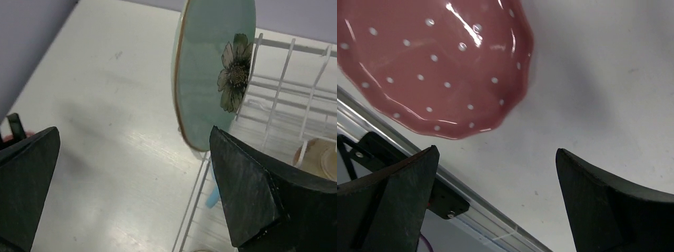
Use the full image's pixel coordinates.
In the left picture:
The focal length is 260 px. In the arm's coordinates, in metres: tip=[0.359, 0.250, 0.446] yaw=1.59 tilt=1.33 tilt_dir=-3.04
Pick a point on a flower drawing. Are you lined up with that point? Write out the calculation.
Flower drawing: pixel (235, 74)
Going straight down, the gripper lands at: (214, 199)
Error right in the image ≈ 0.068 m
Error up in the image ≈ 0.130 m
Image right, in the arm's axes = (cos(yaw), sin(yaw)) = (cos(1.59), sin(1.59)) = (-0.019, 1.000)
Image up, in the arm's axes = (-sin(yaw), cos(yaw)) = (-1.000, -0.019)
Move = error right * image right + error up * image up = 0.068 * (-0.019, 1.000) + 0.130 * (-1.000, -0.019) = (-0.131, 0.066) m
Goal = tip + move = (0.359, 0.250) + (-0.131, 0.066) = (0.228, 0.316) m
Length of the move = sqrt((-0.131)^2 + 0.066^2) = 0.147 m
Lined up (within 0.02 m)? 0.147 >= 0.02, so no
